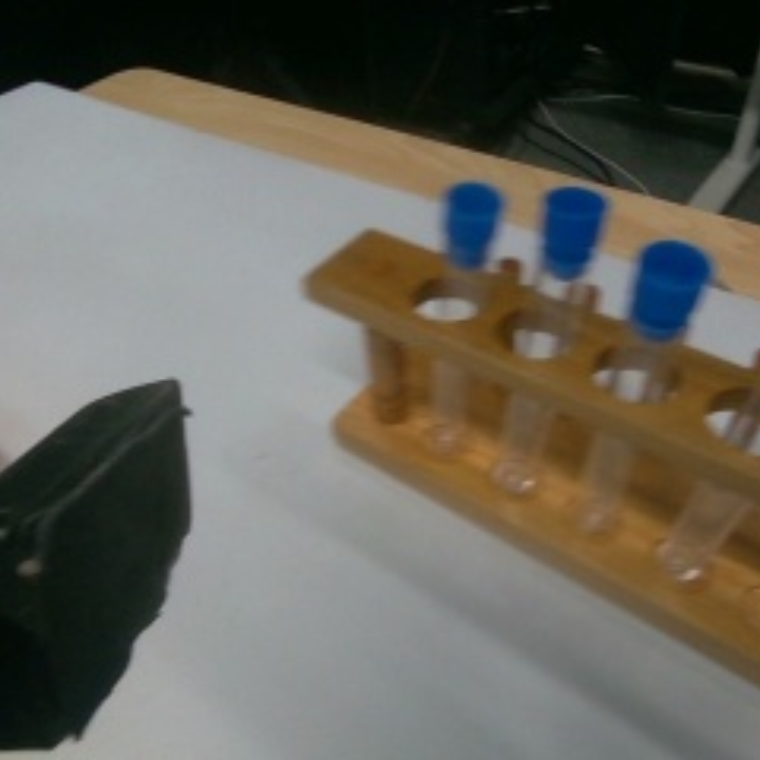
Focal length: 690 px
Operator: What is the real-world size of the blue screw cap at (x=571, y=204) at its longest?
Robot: 2.2 cm
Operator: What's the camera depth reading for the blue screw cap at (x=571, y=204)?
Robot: 17.3 cm
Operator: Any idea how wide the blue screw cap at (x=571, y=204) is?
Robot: 1.2 cm
